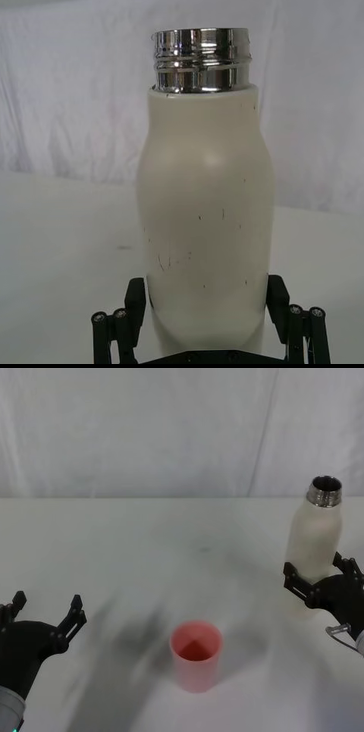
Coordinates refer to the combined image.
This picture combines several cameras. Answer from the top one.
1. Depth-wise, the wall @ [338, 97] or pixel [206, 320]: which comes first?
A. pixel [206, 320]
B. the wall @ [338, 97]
A.
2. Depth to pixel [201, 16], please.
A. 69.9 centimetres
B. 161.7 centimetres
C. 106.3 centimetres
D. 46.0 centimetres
D.
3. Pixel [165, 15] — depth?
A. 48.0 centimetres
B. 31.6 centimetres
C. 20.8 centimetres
A.
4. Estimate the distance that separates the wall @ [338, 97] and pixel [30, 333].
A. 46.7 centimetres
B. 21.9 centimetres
A.
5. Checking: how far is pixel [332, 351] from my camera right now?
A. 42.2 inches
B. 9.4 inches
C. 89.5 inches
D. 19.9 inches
B.
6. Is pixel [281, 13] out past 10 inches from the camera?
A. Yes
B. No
A.
